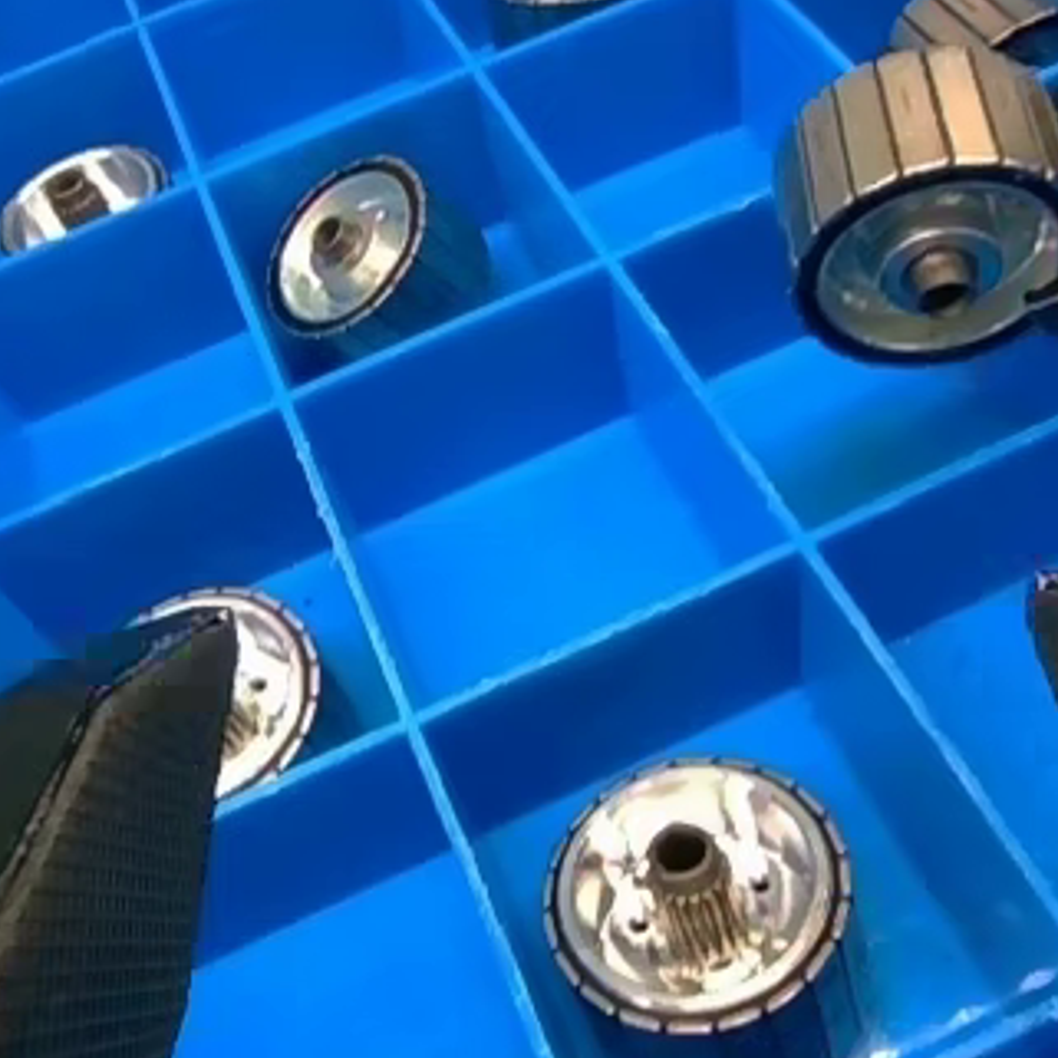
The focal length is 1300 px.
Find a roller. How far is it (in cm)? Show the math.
Position in the image: (700, 898)
Opposite edges: (559, 959), (850, 926)
Span in pixels = sqrt((850 - 559)**2 + (959 - 926)**2) = 293 px
Physical span ~ 3.3 cm
Distance from the camera = focal length * physical span / span in pixels = 1300 * 3.3 / 293 = 14.6 cm
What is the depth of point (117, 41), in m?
0.26
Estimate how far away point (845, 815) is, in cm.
17.9
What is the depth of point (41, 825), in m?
0.07
